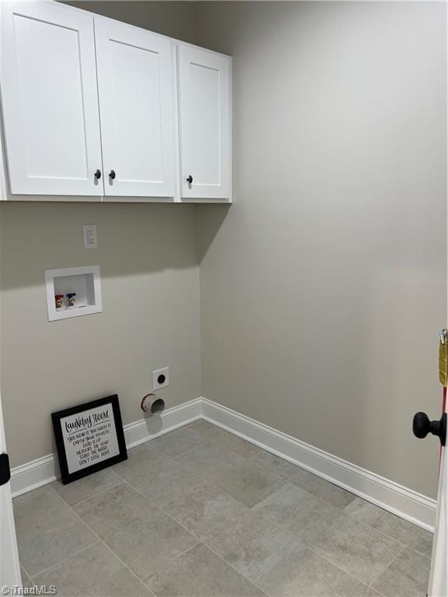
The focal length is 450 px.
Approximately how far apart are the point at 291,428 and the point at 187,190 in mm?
1457

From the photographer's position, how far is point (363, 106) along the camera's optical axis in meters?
2.00

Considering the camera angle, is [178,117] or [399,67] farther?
[178,117]

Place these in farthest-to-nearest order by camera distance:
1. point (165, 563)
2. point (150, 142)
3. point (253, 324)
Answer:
point (253, 324) > point (150, 142) > point (165, 563)

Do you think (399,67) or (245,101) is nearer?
(399,67)

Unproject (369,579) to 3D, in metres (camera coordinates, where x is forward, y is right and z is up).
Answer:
(1.76, 0.57, -1.10)

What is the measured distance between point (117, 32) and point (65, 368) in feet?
5.47

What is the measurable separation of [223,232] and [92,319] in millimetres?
943

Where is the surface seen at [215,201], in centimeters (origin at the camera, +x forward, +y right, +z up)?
(259, -5, 56)

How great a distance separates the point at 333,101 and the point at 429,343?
119 centimetres

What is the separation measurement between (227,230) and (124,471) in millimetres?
1514

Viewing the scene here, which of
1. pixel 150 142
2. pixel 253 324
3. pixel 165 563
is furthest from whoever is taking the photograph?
pixel 253 324

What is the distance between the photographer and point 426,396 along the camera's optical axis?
1.96 meters

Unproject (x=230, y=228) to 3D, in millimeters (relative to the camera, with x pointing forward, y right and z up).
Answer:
(2723, 40, 427)

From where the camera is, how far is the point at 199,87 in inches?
93.7

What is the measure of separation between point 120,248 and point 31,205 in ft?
1.81

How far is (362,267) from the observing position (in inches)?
82.9

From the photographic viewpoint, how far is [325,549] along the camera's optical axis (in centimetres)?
191

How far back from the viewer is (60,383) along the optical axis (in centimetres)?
241

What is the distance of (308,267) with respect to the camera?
7.66 ft

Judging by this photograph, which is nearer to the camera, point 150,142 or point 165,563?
point 165,563

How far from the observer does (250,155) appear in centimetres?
253

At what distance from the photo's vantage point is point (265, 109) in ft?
7.88
